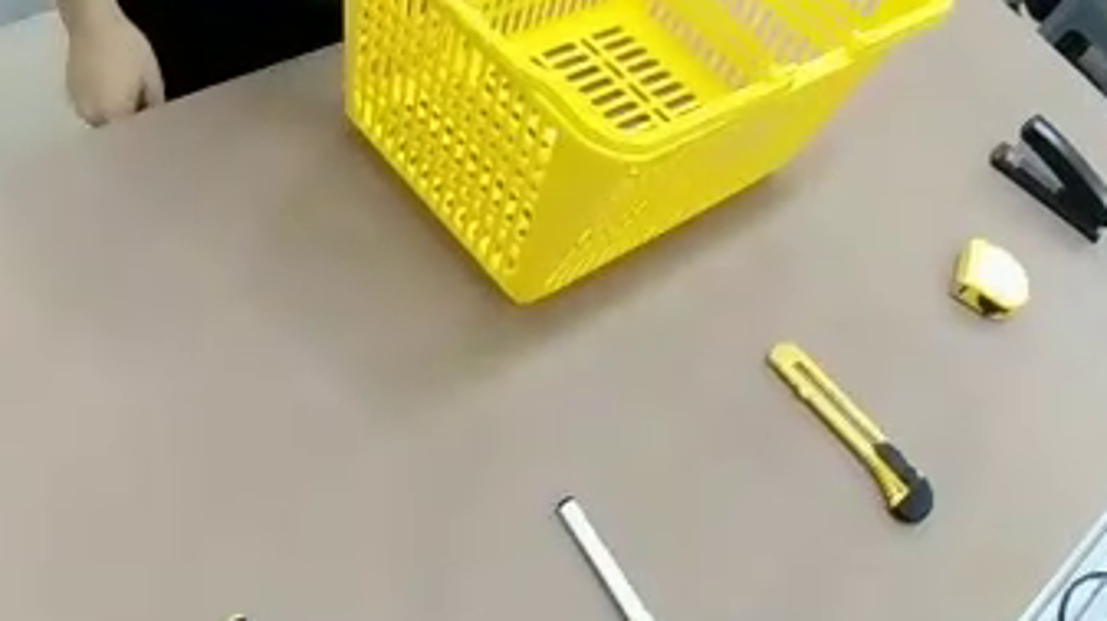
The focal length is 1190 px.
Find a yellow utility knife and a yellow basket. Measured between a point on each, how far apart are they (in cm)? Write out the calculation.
Yellow utility knife: pixel (908, 497), depth ≈ 70.8 cm
Yellow basket: pixel (615, 4), depth ≈ 89.2 cm
Offset across the image ≈ 39.7 cm
Depth offset = 89.2 - 70.8 = 18.4 cm
Straight-line distance = √(offset across the image² + depth offset²) = √(39.7² + 18.4²) = 43.8 cm
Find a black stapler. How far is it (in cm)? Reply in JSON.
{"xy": [1046, 169], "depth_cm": 94.5}
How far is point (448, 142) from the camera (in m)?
0.670
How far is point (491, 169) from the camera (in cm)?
65.0
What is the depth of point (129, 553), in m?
0.580
